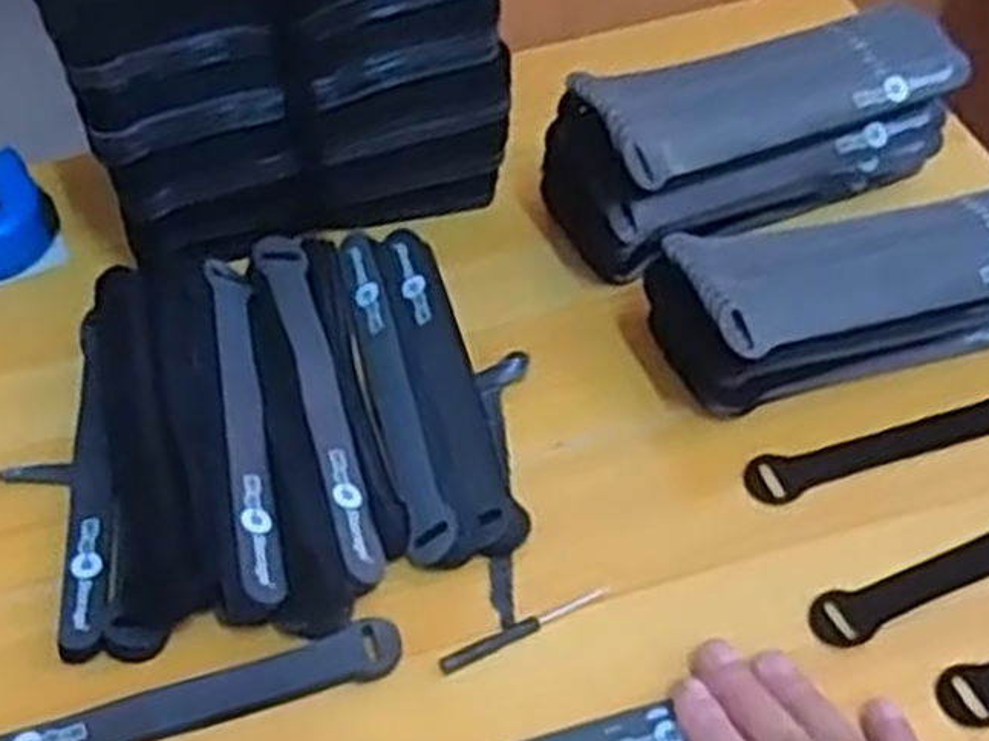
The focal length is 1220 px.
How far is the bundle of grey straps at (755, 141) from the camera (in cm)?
63.4
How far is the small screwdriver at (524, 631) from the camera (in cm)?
52.4
